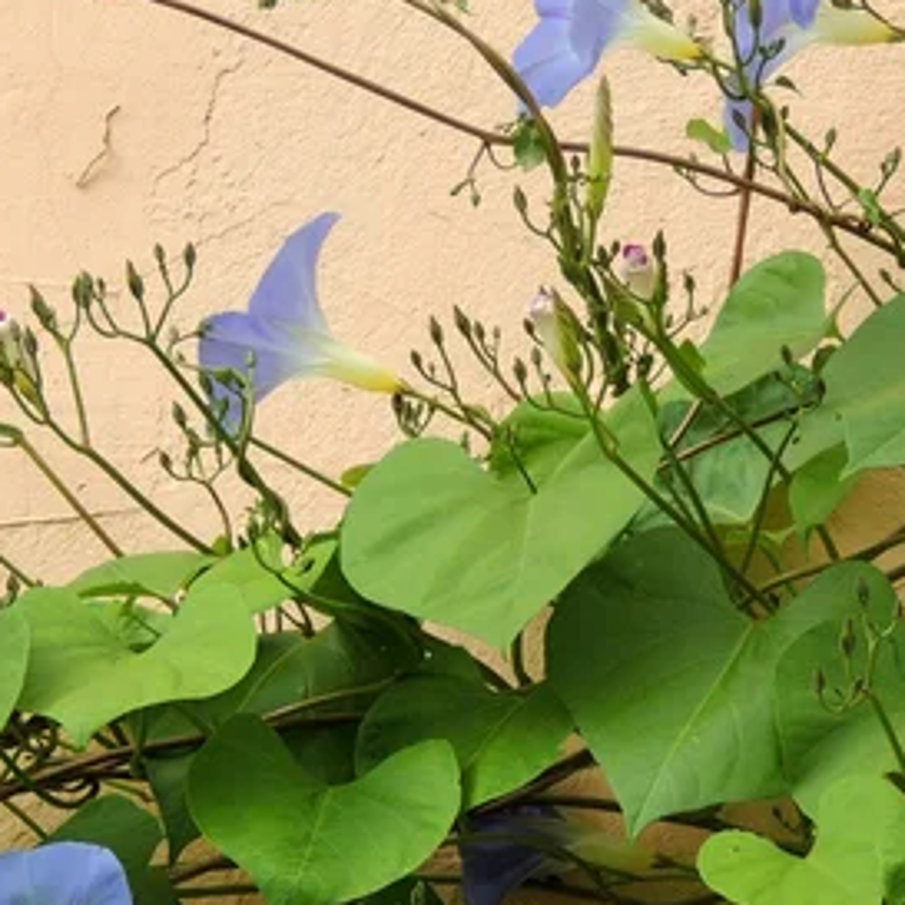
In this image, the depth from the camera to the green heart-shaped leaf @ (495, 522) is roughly 44 in.
